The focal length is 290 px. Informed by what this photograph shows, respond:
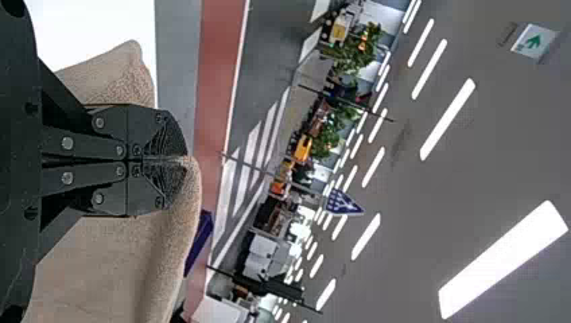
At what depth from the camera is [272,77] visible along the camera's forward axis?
16.509 ft

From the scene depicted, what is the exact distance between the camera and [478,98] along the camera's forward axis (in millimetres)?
3382

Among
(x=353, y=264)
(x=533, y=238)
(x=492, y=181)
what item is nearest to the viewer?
(x=533, y=238)

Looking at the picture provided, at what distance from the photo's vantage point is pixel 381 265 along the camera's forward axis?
440.3 centimetres

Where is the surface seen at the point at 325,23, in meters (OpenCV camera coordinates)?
(1.127, -3.904, 8.284)

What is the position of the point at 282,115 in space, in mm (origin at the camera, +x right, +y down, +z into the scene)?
(-87, -1098, 7091)

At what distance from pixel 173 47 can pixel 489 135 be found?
297.4 cm

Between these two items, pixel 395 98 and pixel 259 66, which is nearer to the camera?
pixel 259 66

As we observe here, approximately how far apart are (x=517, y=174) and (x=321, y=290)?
6220mm

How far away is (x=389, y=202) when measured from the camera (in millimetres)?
5195

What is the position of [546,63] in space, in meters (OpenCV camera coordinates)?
(2.197, -0.814, 2.438)

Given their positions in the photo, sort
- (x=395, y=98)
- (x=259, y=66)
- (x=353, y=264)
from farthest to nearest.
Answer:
1. (x=395, y=98)
2. (x=353, y=264)
3. (x=259, y=66)

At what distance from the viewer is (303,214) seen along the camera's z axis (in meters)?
11.511

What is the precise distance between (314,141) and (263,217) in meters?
3.619

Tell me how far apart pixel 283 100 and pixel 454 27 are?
359.2 centimetres

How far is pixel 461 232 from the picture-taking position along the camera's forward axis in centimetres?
270.9

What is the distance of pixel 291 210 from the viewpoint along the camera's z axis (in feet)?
34.857

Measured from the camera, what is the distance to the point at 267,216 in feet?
30.772

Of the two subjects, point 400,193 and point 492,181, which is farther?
point 400,193

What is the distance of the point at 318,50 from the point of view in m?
8.340

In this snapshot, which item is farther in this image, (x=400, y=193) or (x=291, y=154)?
(x=291, y=154)

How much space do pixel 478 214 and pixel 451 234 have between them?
1.326 feet

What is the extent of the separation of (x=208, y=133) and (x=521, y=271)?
3.001 meters
